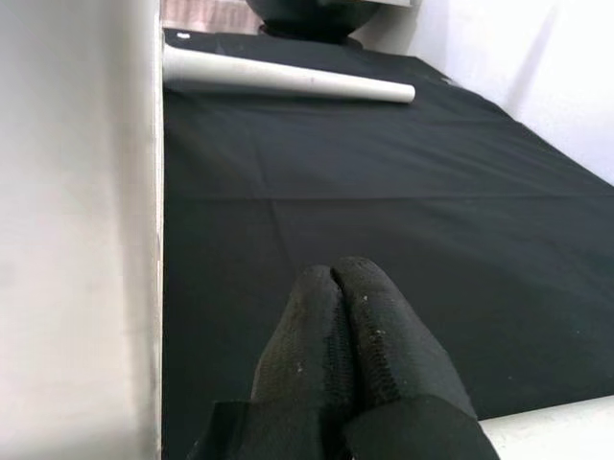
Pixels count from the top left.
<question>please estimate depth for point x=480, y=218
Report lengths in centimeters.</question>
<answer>Approximately 44.8 cm</answer>
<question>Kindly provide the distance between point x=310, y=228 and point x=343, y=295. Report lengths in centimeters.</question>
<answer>Approximately 30.7 cm</answer>
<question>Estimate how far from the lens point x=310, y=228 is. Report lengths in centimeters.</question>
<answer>Approximately 38.3 cm</answer>
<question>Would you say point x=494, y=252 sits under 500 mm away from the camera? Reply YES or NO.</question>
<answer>YES</answer>
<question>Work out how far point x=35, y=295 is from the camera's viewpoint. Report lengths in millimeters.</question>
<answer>Approximately 67 mm</answer>
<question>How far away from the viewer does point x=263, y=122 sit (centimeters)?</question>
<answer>Approximately 55.2 cm</answer>
